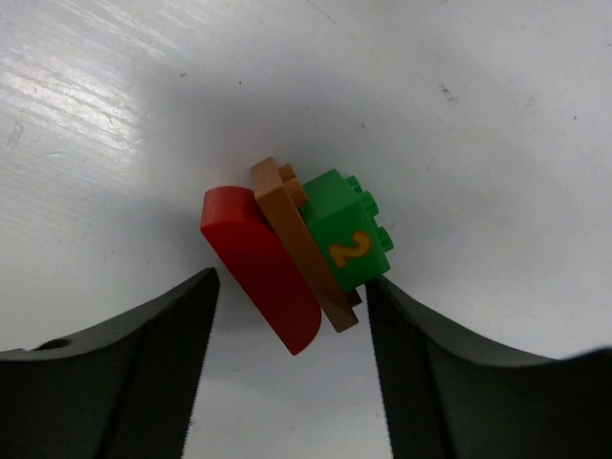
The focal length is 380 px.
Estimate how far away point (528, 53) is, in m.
0.138
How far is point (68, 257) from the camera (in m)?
0.141
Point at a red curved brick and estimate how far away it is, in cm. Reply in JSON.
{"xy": [263, 273], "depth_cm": 12.3}
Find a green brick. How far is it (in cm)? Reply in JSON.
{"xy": [346, 234], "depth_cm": 12.2}
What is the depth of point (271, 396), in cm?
19.4
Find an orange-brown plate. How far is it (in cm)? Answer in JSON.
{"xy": [304, 253], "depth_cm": 12.2}
